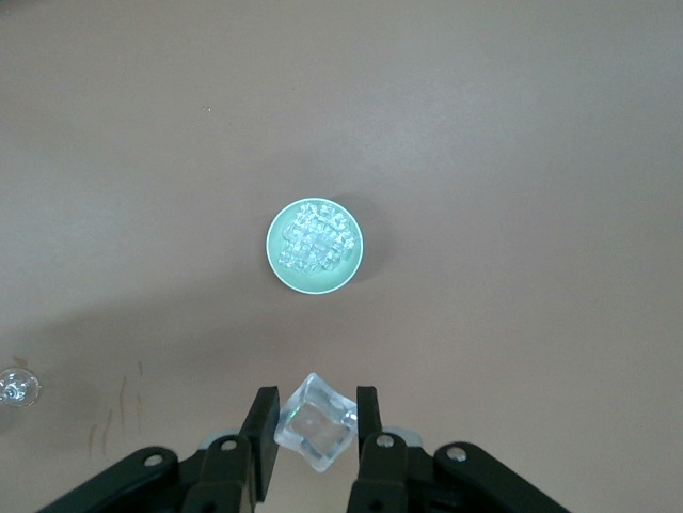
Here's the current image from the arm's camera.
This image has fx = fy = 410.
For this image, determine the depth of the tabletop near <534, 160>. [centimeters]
59.4 centimeters
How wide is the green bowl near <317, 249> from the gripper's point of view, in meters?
0.136 meters
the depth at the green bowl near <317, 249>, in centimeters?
60.2 centimeters
